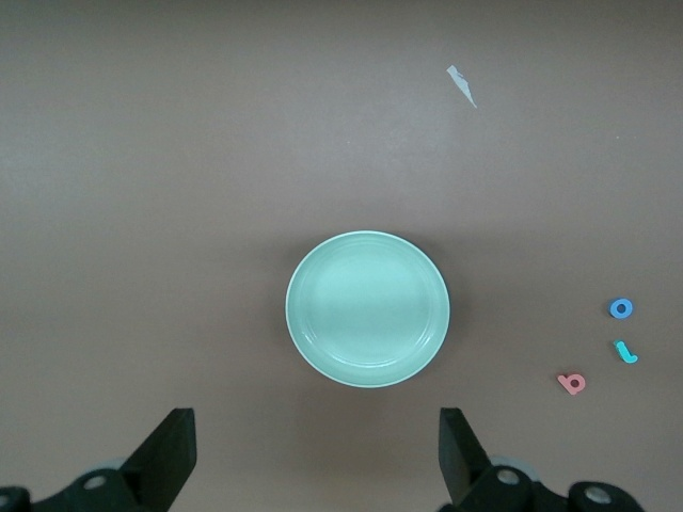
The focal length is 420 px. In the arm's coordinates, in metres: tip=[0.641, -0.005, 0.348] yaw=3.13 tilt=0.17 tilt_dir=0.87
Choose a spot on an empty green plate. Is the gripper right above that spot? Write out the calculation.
Empty green plate: pixel (367, 309)
Spot straight below the gripper: (366, 249)
Error right in the picture ≈ 0.001 m
Error up in the picture ≈ -0.077 m
Picture right, in the arm's axes = (cos(yaw), sin(yaw)) = (cos(3.13), sin(3.13)) = (-1.000, 0.012)
Picture up, in the arm's axes = (-sin(yaw), cos(yaw)) = (-0.012, -1.000)
Move = error right · picture right + error up · picture up = 0.001 · (-1.000, 0.012) + (-0.077) · (-0.012, -1.000) = (0.000, 0.077) m
New position = tip + move = (0.641, -0.005) + (0.000, 0.077) = (0.641, 0.072) m
Distance to move = √(0.000² + 0.077²) = 0.077 m
Lined up (within 0.02 m)? 0.077 ≥ 0.02, so no
